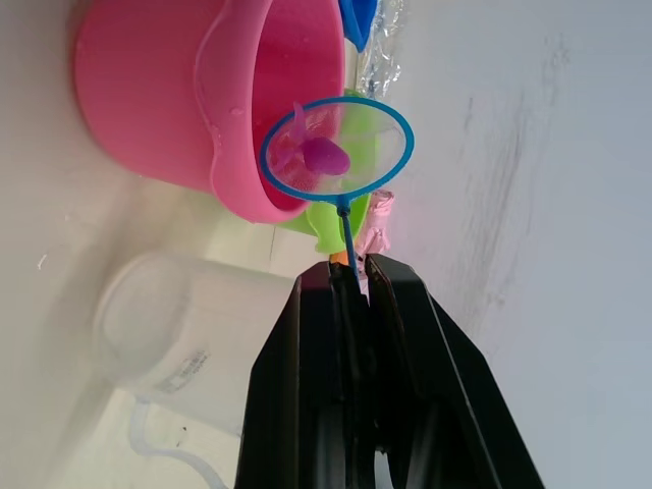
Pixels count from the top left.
The distance from the camera to pixel <526, 128> is 60 cm.
The tiny pink plastic fish seen at <323, 156> appears at a camera distance of 16 cm.
In terms of distance to the camera, between pixel <333, 92> and pixel <569, 183> the larger belongs to pixel <569, 183>.
The distance between the lens and pixel <430, 220> is 66 cm.
Ranking pixel <184, 66> and pixel <385, 287> by depth, the farther comes out as pixel <184, 66>.
The direct distance between the tiny pink plastic fish seen at <323, 156> and pixel <569, 183> works out to 57 cm.
From the viewpoint of this photo, pixel <76, 441> is 19 cm away.
